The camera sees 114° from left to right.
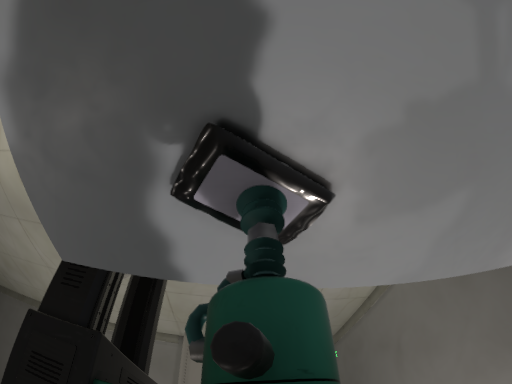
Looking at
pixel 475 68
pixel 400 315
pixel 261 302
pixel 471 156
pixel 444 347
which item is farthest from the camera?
pixel 400 315

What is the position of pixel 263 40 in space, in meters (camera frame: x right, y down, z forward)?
(0.003, -0.059, 0.088)

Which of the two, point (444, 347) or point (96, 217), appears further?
point (444, 347)

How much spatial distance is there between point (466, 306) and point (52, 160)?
1.579 m

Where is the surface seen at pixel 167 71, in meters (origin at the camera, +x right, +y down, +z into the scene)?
(-0.037, -0.050, 0.094)

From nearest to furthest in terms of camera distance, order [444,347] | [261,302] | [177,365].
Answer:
1. [261,302]
2. [444,347]
3. [177,365]

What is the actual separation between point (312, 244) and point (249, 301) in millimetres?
104

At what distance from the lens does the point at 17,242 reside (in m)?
1.533

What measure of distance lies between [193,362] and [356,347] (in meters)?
1.587

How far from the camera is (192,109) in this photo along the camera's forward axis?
4.15 inches

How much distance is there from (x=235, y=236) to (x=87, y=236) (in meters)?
0.109

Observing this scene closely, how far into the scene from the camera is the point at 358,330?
2007mm

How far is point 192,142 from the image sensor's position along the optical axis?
4.54 inches

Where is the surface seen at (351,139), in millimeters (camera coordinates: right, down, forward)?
(46, -25, 115)

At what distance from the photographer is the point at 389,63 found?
0.092 metres

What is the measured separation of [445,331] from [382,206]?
1537mm

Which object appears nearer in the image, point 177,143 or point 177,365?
point 177,143

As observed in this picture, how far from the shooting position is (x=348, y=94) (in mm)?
102

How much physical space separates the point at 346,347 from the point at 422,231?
2.645 m

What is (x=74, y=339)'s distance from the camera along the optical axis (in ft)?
0.836

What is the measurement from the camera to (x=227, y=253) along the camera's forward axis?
0.163 meters

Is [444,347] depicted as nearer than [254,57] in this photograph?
No

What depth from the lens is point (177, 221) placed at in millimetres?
146
